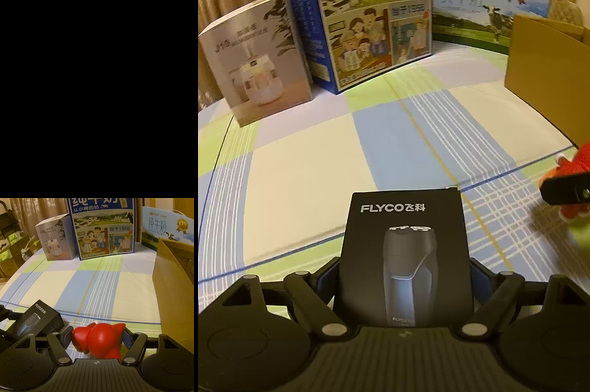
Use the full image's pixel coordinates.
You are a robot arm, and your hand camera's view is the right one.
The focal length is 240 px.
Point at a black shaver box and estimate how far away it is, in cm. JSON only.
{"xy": [407, 256], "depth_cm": 13.6}
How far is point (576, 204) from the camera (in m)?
0.121
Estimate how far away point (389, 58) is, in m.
0.358
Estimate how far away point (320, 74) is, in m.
0.329
